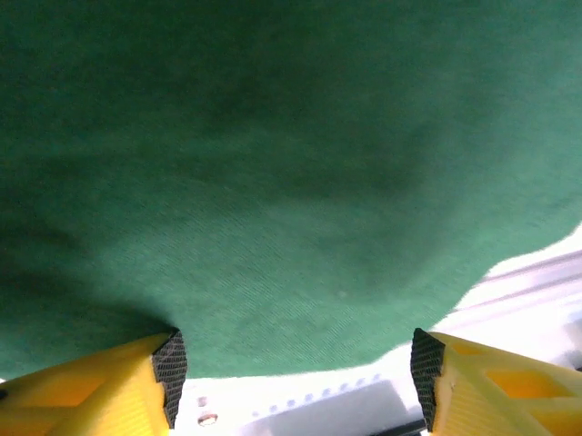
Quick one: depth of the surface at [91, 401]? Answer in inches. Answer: 2.4
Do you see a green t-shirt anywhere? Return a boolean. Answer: True
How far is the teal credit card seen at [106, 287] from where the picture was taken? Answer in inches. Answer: Not in the image
